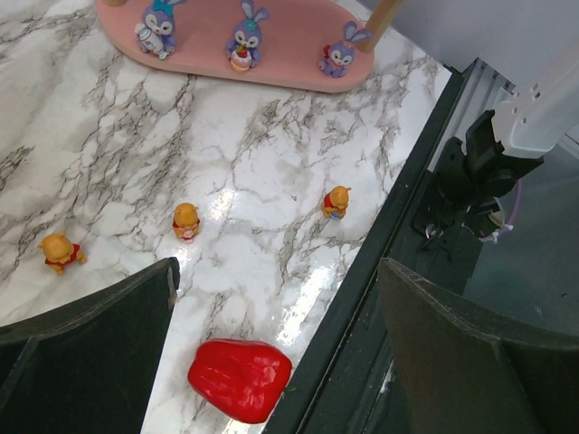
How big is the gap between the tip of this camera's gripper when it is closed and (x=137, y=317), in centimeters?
5.8

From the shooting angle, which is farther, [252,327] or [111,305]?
[252,327]

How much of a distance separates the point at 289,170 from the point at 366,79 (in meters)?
0.23

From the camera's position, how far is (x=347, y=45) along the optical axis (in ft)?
1.53

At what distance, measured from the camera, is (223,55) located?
47.1 cm

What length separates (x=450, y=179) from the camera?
50.7cm

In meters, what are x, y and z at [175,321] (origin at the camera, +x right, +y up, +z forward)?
(-0.121, -0.105, 0.370)

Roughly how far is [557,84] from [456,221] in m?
0.23

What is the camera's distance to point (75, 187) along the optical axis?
384 millimetres

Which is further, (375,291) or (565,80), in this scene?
(375,291)

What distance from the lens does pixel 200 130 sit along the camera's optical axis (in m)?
0.45

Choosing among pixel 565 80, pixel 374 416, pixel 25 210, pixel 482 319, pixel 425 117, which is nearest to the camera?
pixel 482 319

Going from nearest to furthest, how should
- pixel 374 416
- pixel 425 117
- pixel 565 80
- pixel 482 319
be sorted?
pixel 482 319 → pixel 565 80 → pixel 374 416 → pixel 425 117

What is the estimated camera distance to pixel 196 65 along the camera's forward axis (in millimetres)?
454

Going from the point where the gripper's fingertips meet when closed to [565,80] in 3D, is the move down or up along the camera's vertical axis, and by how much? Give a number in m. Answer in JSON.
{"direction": "up", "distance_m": 0.147}

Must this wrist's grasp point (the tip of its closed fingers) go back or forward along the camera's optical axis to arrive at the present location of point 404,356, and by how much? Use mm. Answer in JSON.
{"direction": "back", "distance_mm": 35}

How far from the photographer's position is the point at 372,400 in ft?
1.32

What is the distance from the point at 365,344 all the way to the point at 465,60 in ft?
1.92

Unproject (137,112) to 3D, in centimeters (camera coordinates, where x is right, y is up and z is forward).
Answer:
(-19.1, 13.5, 43.6)

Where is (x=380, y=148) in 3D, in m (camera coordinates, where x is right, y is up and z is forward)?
(0.134, 0.110, 0.536)

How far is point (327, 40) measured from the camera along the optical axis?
53.9cm

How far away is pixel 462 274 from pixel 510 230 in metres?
0.13

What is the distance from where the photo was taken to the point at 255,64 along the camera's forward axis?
47.3 cm

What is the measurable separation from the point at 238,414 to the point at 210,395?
0.097 ft

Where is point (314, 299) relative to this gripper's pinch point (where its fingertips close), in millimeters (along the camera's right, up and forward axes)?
(33, -75, 274)

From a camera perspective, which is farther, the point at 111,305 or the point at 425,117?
the point at 425,117

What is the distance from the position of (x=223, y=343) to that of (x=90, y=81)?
1.164ft
